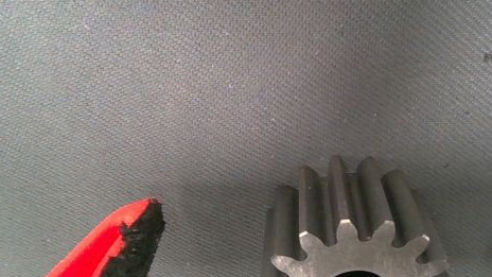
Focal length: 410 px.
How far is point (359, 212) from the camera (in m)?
0.087
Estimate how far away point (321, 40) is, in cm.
8.5
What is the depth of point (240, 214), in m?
0.106
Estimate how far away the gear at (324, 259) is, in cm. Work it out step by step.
True span ≈ 3.8 cm
Edge pixels: (262, 270), (439, 241)
Span in pixels = √((439 − 262)² + (270 − 241)²) = 179 px
Depth = focal length × true span / span in pixels = 410 × 3.8 / 179 = 8.7 cm
